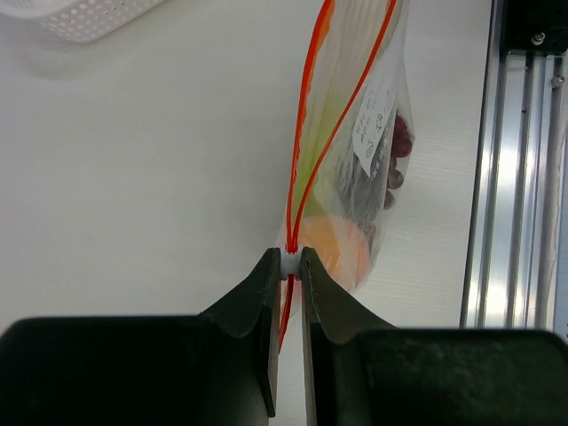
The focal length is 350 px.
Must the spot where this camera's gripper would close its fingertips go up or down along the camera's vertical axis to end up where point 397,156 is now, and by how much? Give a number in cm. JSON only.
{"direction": "up", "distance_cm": 8.4}

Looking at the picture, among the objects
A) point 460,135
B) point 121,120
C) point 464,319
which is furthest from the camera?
point 121,120

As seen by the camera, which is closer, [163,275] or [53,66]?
[163,275]

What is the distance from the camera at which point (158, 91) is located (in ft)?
1.40

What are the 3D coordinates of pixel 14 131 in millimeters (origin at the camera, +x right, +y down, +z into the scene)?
(-346, -103, 433)

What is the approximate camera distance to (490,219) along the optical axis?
38.1cm

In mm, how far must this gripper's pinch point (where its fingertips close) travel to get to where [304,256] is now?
16

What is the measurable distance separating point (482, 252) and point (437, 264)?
5.1cm

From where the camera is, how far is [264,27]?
1.400 ft

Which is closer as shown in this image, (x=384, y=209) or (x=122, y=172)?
(x=384, y=209)

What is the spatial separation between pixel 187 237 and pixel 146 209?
0.200ft

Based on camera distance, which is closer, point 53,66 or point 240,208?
point 240,208

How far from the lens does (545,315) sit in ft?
1.20

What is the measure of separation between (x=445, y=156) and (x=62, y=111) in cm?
46.9

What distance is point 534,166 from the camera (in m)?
0.39

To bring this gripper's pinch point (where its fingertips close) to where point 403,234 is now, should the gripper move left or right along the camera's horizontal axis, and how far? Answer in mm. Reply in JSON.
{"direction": "right", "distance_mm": 127}

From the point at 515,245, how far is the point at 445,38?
0.833 ft

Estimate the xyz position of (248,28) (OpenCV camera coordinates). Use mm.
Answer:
(-50, -230, 428)

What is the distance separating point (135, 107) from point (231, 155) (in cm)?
13.7

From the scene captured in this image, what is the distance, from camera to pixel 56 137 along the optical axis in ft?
1.40

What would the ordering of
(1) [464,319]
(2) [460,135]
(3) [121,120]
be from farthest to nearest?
(3) [121,120], (2) [460,135], (1) [464,319]

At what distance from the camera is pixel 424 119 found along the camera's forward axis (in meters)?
0.40

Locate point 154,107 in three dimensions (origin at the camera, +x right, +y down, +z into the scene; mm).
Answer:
(-164, -130, 424)

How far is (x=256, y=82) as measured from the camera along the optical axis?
0.42 meters

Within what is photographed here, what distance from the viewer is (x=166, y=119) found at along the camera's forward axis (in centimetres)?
42.1

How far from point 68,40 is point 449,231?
1.677 ft

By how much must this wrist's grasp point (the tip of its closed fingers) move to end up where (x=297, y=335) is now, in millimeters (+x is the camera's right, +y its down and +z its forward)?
(9, 115, 231)
